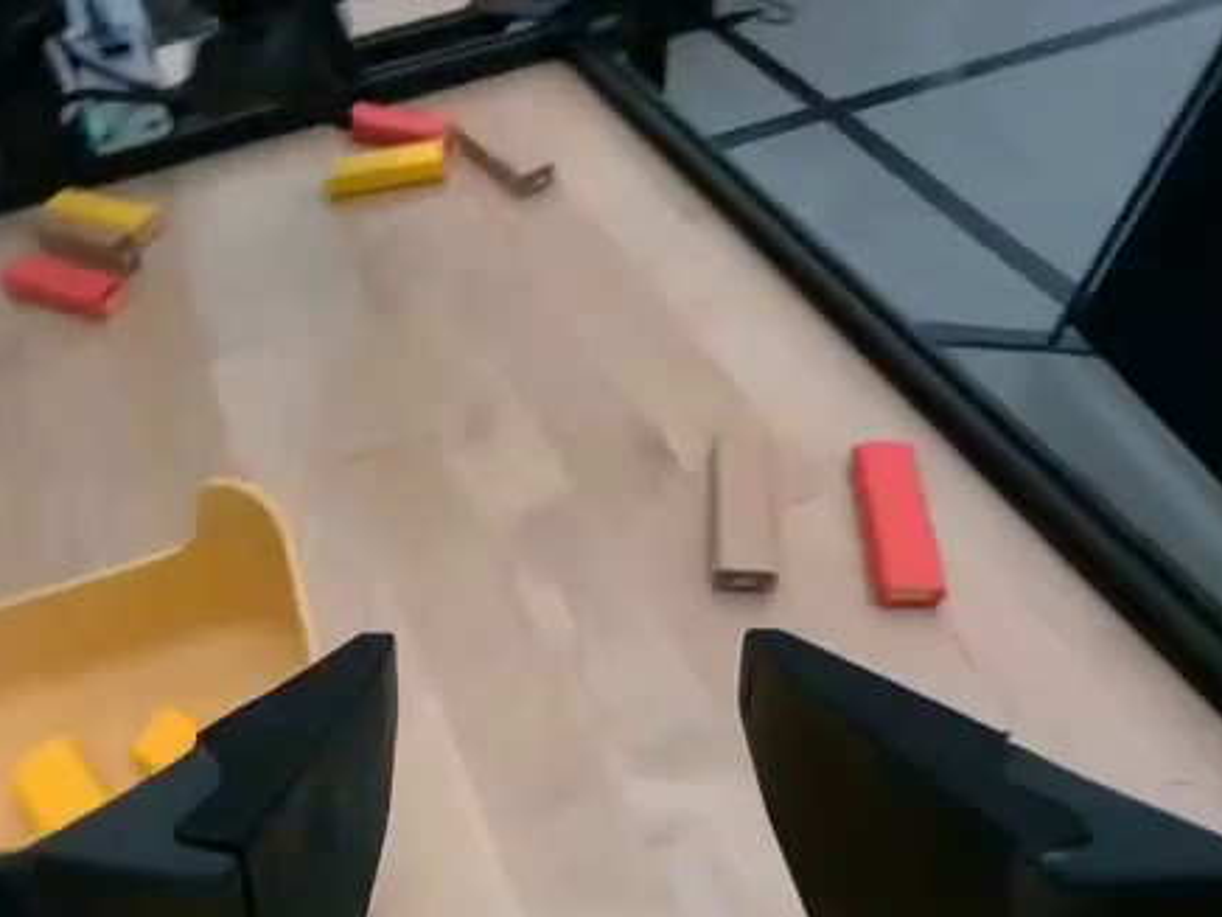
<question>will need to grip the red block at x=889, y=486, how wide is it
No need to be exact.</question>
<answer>27 mm.</answer>
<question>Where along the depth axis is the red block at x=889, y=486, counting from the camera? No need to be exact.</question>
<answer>369 mm.</answer>
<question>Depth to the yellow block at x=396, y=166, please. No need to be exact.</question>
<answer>556 mm.</answer>
